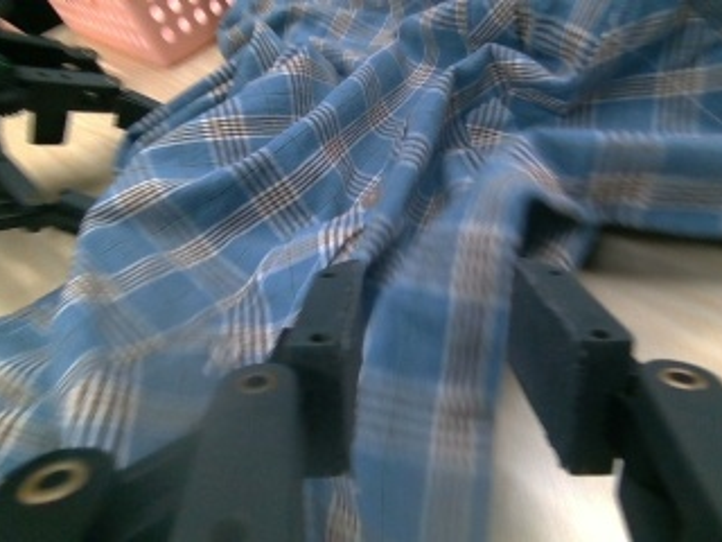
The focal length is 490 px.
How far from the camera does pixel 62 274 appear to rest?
0.808ft

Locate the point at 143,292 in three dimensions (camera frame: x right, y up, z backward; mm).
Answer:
(-80, -8, -186)

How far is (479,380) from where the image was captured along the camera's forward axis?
5.51 inches

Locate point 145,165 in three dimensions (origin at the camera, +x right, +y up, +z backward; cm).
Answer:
(-8.7, 4.3, -20.6)

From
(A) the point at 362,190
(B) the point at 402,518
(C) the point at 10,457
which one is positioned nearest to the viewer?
(B) the point at 402,518

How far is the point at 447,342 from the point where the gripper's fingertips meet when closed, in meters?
0.041

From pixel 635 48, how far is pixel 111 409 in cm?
24.1

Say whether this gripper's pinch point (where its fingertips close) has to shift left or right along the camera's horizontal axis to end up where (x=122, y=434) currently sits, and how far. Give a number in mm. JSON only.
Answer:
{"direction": "left", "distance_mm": 83}

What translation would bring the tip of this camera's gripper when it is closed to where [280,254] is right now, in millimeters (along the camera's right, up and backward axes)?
(-48, 13, -86)

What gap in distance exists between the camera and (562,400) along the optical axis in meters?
0.077

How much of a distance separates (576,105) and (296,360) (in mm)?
199

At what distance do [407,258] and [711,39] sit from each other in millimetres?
156

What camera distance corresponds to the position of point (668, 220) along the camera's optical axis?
0.174 m

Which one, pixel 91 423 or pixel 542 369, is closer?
pixel 542 369

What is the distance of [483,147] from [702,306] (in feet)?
0.346

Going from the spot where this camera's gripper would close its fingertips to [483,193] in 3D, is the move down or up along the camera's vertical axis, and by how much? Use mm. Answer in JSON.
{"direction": "up", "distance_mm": 34}

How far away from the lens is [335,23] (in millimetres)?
317

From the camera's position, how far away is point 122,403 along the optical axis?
15.5 cm

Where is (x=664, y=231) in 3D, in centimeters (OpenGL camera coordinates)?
(11.9, 1.6, -18.4)

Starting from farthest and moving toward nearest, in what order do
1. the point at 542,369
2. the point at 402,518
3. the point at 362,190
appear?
the point at 362,190, the point at 402,518, the point at 542,369

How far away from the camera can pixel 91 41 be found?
0.438 meters

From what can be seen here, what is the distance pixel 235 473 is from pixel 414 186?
6.01 inches

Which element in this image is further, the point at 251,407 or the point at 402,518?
the point at 402,518

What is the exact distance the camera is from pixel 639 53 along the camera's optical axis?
202 millimetres

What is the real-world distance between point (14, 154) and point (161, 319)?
0.234m

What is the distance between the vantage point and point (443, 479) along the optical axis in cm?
12.3

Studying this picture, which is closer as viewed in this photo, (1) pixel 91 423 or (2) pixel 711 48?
(1) pixel 91 423
